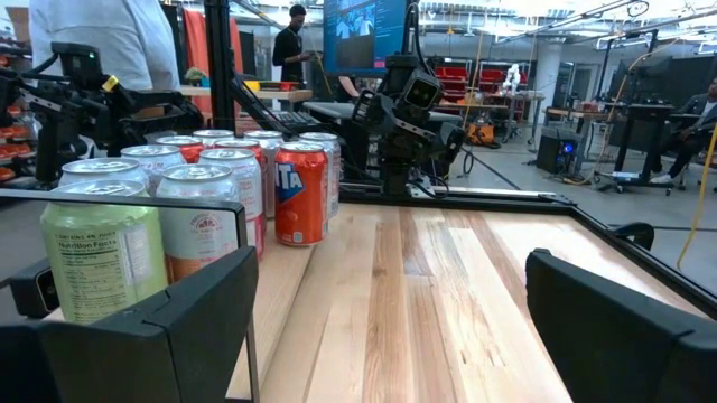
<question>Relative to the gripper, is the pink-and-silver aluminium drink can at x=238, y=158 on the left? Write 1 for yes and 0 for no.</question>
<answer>1</answer>
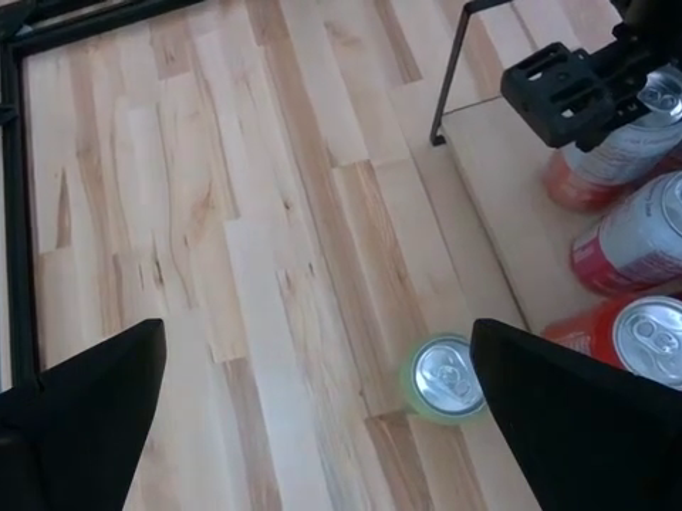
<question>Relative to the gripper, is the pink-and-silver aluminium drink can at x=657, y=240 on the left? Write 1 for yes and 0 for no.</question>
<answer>0</answer>
